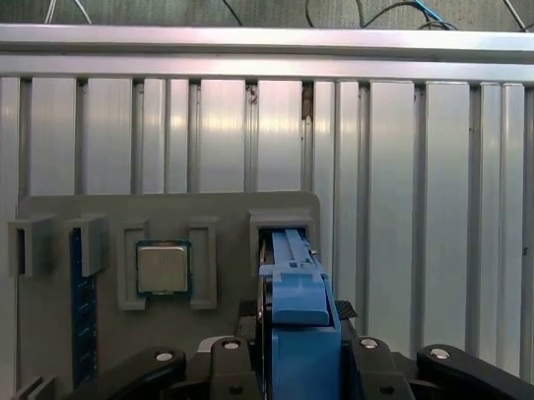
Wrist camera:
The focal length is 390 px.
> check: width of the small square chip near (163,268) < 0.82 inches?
Nope.
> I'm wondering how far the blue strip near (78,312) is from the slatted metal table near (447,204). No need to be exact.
Roughly 10 inches.
